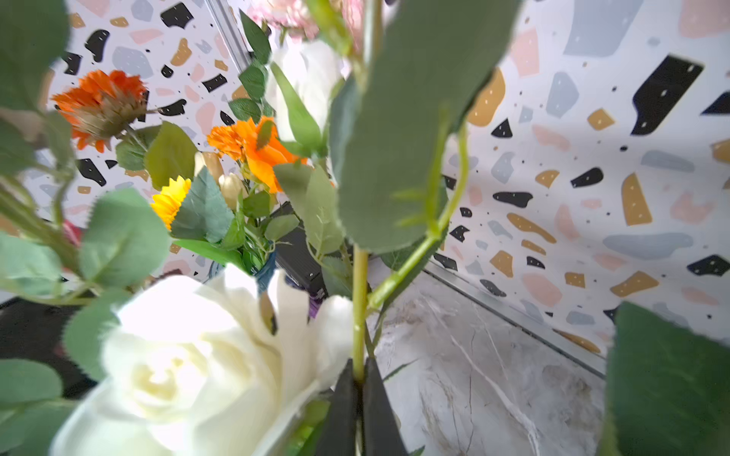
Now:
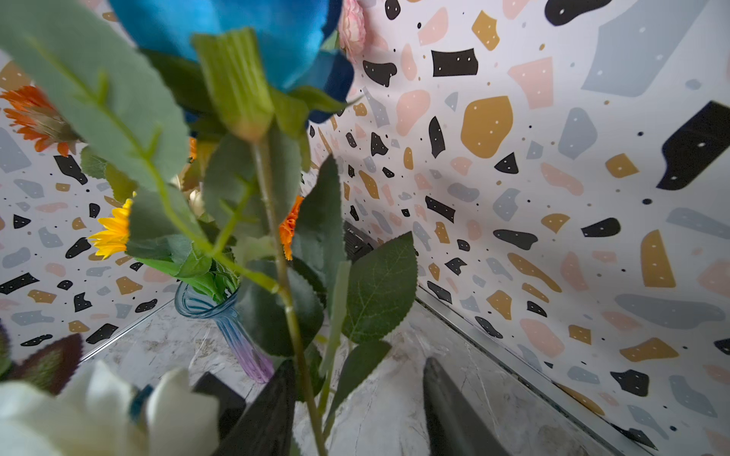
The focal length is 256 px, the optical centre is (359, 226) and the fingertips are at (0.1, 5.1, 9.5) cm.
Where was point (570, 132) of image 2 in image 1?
[555, 94]
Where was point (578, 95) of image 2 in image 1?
[561, 60]
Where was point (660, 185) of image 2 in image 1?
[634, 132]
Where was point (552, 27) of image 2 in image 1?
[535, 2]
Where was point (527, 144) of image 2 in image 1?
[519, 109]
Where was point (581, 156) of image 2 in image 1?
[566, 115]
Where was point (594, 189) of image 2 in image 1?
[579, 143]
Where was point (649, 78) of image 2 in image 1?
[619, 38]
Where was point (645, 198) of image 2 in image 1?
[621, 146]
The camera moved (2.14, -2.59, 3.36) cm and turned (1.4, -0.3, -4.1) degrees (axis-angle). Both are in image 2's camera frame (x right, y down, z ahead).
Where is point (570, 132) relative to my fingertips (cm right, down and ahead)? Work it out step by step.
Match in image 1: (555, 94)
Lens distortion: small, but non-square pixels can throw off triangulation
Depth ≈ 22.4 cm
Right of the camera ≈ 18.5 cm
Down from the camera ≈ -7.7 cm
Offset = (right, down, depth) - fingertips = (18.5, -7.7, 22.4) - (0.1, 5.1, 9.5) = (18.4, -12.8, 12.9) cm
Between the fingers? no
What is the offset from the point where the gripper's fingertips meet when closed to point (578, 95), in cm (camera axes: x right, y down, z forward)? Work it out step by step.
Match in image 1: (561, 60)
Lens distortion: small, but non-square pixels can throw off triangulation
Depth ≈ 20.8 cm
Right of the camera ≈ 17.9 cm
Down from the camera ≈ -9.9 cm
Offset = (right, down, depth) - fingertips = (17.9, -9.9, 20.8) - (0.1, 5.1, 9.5) = (17.8, -15.0, 11.3) cm
Between the fingers? no
